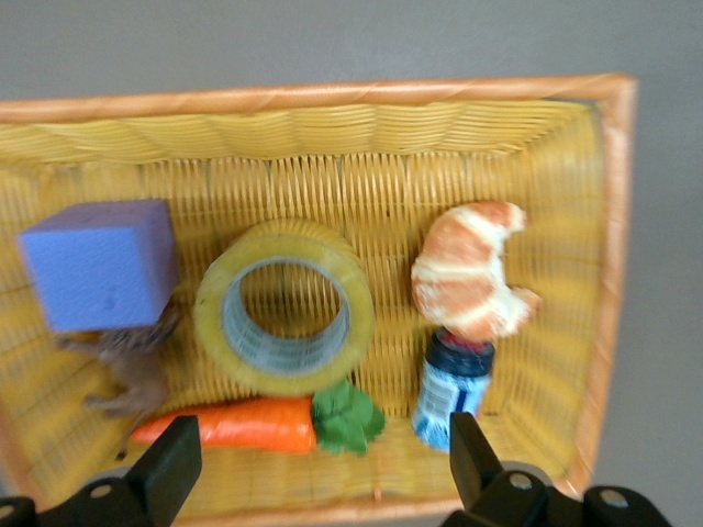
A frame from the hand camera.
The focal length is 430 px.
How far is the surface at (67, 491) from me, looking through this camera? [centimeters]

I'd estimate 29.8 centimeters.

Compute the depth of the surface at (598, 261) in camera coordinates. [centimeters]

The surface at (598, 261) sits about 26.0 centimeters away.

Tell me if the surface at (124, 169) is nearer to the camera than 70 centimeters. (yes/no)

yes

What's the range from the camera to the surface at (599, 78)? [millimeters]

216 millimeters.

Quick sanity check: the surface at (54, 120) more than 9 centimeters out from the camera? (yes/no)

yes

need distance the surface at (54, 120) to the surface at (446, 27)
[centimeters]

Best guess: 22.7 centimeters.

